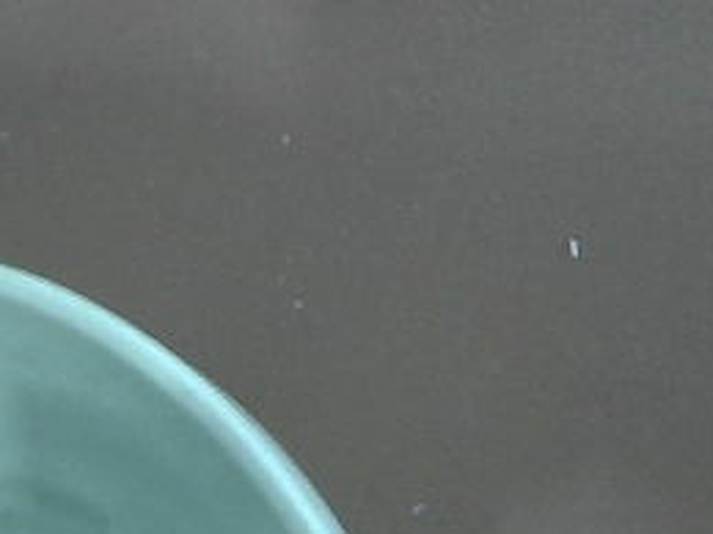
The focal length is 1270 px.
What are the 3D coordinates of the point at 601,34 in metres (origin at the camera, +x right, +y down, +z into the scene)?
(0.041, -0.039, 0.212)

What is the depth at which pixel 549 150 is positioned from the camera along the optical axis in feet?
0.700

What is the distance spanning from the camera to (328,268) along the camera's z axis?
219 mm

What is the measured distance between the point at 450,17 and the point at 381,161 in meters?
0.027

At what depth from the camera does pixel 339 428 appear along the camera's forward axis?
0.218 m

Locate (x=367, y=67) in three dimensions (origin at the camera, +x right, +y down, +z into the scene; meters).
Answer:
(0.002, -0.034, 0.218)

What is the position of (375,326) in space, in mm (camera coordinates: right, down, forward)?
(3, 10, 217)

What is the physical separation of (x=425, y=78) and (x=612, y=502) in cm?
7.5

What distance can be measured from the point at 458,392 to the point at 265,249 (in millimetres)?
40

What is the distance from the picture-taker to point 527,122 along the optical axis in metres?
0.214

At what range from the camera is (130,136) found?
0.224 metres

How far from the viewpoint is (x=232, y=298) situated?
0.725 ft

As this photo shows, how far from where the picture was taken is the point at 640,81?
21.1 centimetres

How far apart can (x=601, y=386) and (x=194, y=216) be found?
0.074 metres

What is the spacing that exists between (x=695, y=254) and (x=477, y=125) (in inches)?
1.61

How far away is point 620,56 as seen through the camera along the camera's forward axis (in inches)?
8.33

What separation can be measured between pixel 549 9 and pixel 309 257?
5.9 centimetres

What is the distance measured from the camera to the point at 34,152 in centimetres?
22.7
